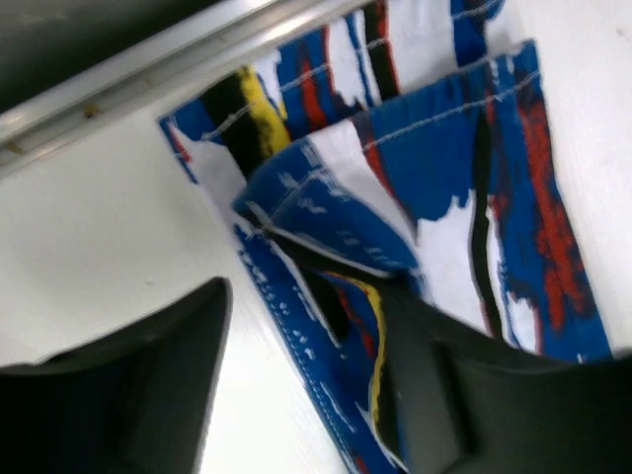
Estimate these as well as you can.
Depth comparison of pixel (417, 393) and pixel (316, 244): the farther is pixel (316, 244).
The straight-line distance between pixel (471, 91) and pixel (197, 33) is 0.112 m.
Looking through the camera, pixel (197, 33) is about 0.149 m away.
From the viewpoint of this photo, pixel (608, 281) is 0.214 m away.
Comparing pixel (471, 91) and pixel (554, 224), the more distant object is pixel (554, 224).
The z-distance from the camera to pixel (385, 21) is 0.150 m.
